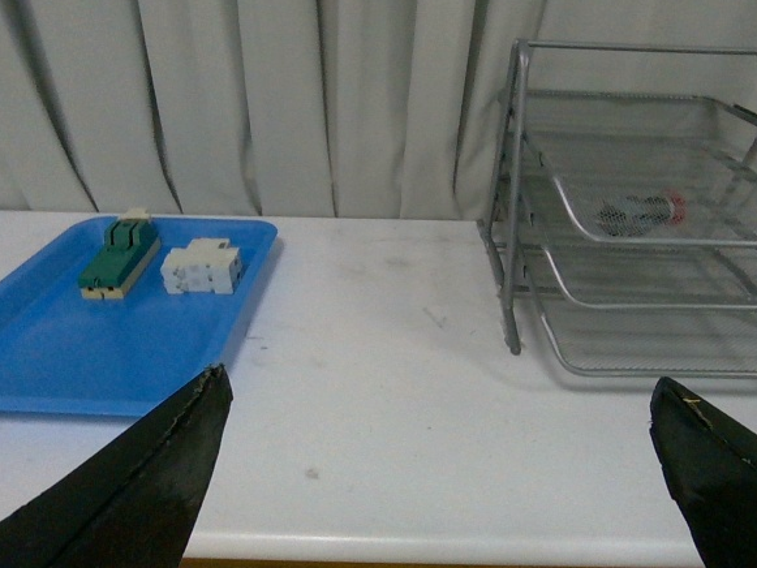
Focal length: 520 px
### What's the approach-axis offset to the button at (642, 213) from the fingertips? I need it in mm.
approximately 299 mm

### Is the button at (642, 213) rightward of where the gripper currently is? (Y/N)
Y

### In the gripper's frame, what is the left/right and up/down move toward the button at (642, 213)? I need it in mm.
right 197 mm, down 102 mm

